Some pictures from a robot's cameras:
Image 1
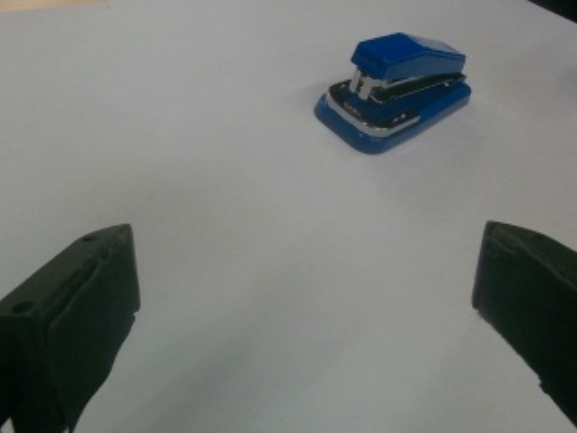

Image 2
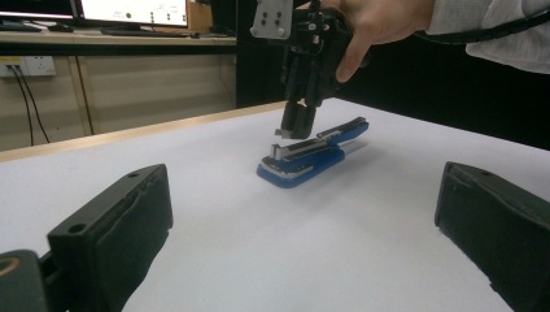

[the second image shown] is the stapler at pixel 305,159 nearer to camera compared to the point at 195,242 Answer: No.
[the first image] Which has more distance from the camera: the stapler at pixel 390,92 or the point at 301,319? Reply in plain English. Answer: The more distant is the stapler at pixel 390,92.
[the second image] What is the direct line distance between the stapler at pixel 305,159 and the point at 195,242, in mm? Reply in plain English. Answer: Best guess: 172 millimetres.
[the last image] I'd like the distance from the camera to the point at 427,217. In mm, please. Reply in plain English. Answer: 292 millimetres.
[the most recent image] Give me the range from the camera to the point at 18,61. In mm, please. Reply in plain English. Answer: Approximately 1130 millimetres.
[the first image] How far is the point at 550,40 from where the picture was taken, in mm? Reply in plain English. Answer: Roughly 446 millimetres from the viewpoint.
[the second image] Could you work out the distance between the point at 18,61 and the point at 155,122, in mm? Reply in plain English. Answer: Best guess: 607 millimetres.
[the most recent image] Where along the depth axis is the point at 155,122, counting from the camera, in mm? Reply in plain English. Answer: Somewhere near 1578 millimetres.
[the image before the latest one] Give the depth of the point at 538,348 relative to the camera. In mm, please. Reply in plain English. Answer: Looks like 77 millimetres.
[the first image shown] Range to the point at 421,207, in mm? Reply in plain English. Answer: I'd estimate 230 millimetres.
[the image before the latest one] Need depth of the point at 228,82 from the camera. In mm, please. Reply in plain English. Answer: Maybe 271 millimetres.
